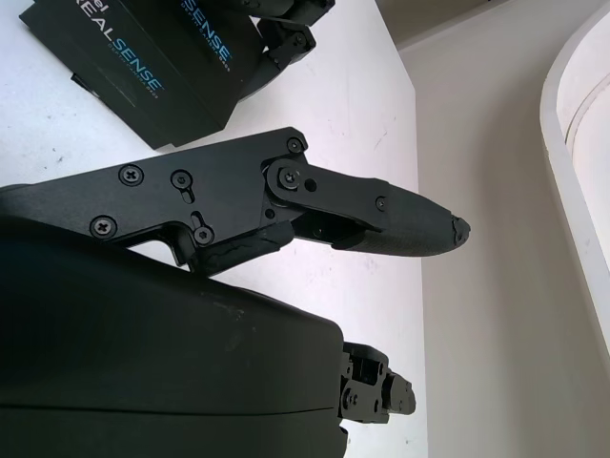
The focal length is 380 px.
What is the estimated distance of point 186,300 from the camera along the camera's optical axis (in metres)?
0.06

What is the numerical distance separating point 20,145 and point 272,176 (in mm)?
150

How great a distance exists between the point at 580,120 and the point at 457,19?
0.45m

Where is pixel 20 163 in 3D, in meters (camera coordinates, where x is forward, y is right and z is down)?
(0.167, -0.131, -0.030)

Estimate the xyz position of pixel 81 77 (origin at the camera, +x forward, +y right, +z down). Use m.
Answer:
(0.190, -0.119, -0.078)

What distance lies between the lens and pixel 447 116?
2.744ft

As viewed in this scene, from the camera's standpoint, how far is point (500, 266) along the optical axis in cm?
61.9

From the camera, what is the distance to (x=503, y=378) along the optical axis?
1.778 feet

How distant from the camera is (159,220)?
0.237 feet

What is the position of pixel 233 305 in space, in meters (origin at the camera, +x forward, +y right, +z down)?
(0.069, -0.015, 0.014)

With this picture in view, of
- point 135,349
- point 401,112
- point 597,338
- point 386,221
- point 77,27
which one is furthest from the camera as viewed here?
point 401,112

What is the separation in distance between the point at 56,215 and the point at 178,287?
25mm

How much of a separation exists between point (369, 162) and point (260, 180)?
1.523 feet

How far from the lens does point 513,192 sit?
671 mm

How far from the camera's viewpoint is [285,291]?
30.6 cm

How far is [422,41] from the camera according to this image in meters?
1.02

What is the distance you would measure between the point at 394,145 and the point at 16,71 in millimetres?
568

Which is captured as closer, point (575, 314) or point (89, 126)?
point (89, 126)

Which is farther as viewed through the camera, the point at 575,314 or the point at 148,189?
the point at 575,314

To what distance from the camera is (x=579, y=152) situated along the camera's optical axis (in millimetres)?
727

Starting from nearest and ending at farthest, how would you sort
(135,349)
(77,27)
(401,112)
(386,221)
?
(135,349) < (386,221) < (77,27) < (401,112)

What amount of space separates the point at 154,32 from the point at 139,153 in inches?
2.83

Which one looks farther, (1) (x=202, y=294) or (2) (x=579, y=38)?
(2) (x=579, y=38)
